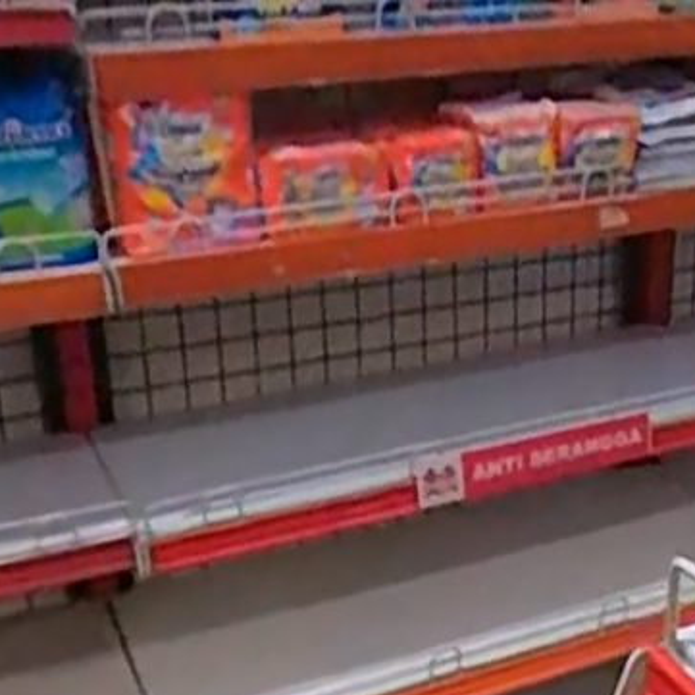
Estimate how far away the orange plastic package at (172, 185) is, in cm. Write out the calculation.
Edge pixels: (174, 97), (191, 251)
True size ≈ 15.6 cm
Apparent size = √((191 − 174)² + (251 − 97)²) = 155 px
Focal length ≈ 1250 px
Depth = focal length × true size ÷ apparent size = 1250 × 15.6 ÷ 155 = 125.8 cm
